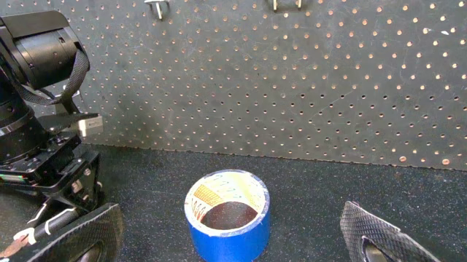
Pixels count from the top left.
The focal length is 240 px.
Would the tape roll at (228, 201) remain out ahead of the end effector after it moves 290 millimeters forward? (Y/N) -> N
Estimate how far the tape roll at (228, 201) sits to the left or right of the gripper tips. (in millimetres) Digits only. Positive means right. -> -9
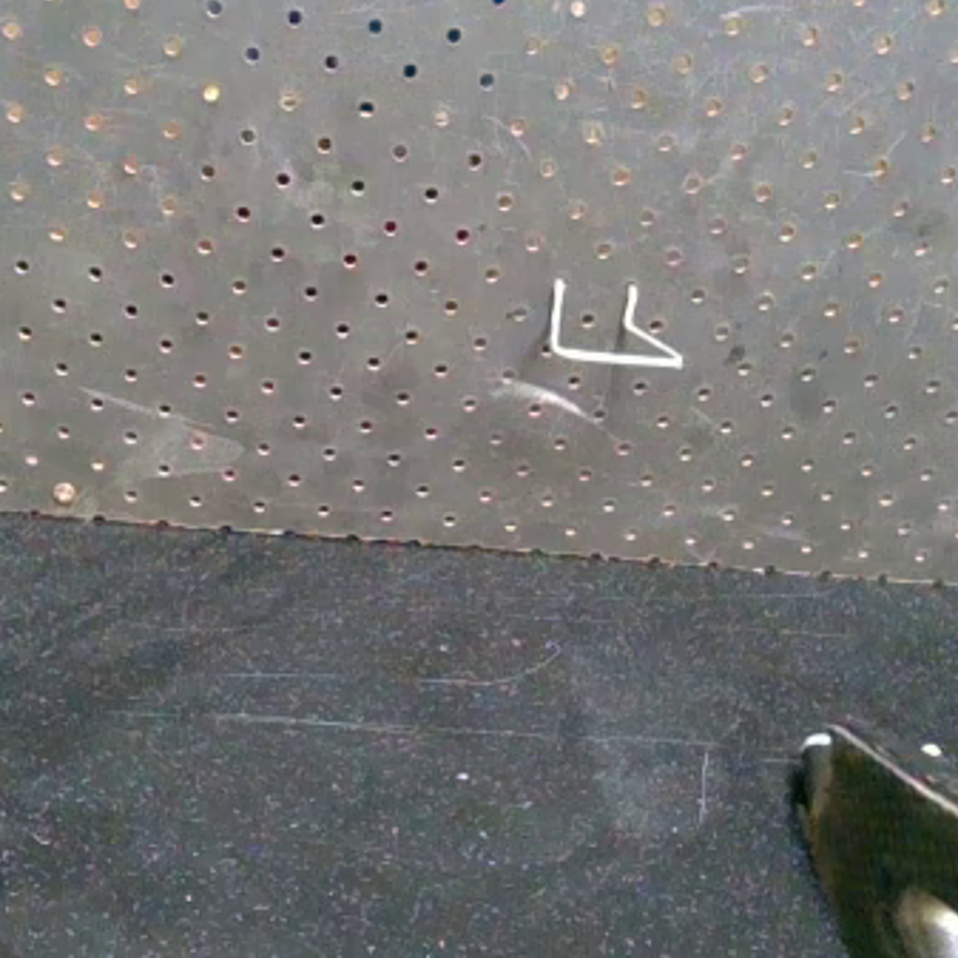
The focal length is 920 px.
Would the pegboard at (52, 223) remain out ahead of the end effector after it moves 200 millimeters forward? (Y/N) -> Y
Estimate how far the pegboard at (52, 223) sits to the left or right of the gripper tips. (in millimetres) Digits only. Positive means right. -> -118
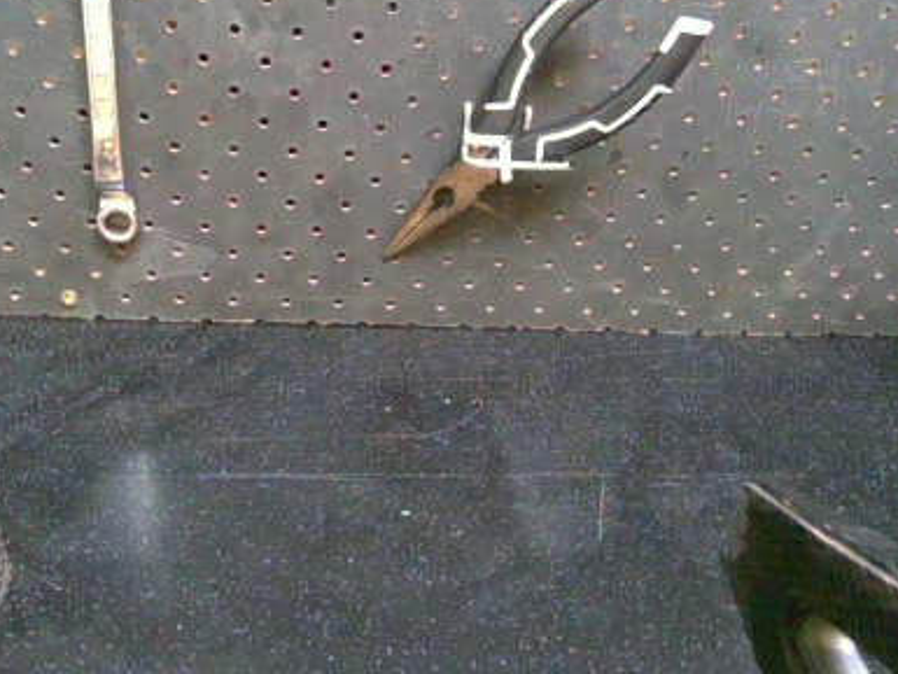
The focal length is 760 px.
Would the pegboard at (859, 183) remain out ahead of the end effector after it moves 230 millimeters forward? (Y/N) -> Y
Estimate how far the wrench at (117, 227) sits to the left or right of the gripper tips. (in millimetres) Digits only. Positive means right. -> -122
